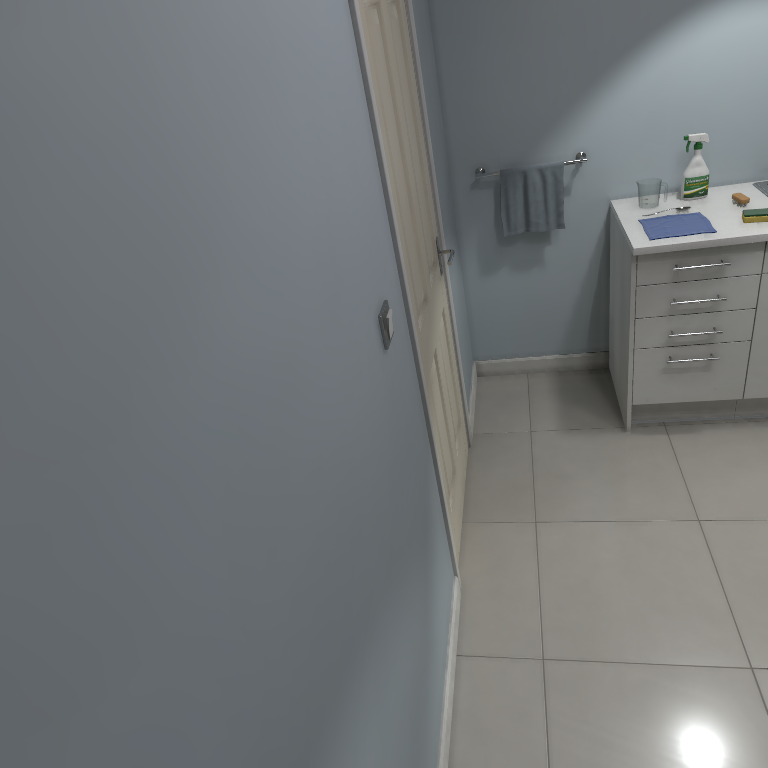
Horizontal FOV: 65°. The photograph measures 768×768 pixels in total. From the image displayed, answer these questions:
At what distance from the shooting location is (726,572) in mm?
2087

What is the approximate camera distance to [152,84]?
556 mm

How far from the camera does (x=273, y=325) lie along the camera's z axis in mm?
783

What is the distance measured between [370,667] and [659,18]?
2.617 metres

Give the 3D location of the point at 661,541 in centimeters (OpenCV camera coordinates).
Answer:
(103.2, 58.6, 224.7)

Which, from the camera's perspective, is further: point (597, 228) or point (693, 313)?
point (597, 228)

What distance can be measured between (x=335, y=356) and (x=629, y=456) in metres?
2.043

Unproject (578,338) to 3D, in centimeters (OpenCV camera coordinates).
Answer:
(103.7, -24.3, 322.0)

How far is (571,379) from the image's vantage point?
3.245 meters

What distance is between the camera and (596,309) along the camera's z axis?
10.217 ft

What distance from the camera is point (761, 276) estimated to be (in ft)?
7.607

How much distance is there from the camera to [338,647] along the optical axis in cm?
94.3

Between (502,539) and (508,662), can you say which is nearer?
(508,662)

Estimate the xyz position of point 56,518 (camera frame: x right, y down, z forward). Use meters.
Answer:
(-0.224, 0.092, 0.412)

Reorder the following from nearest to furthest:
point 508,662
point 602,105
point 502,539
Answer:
point 508,662
point 502,539
point 602,105

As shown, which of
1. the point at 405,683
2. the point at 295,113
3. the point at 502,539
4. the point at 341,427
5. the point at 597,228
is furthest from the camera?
the point at 597,228

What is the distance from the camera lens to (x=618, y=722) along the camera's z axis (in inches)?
68.57

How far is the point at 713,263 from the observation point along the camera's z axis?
7.612 ft

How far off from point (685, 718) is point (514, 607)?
59.4 cm

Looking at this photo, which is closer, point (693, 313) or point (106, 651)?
point (106, 651)

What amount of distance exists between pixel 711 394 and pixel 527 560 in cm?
112.9

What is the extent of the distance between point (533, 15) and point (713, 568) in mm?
2247

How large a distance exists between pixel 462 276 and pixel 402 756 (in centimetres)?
232.3
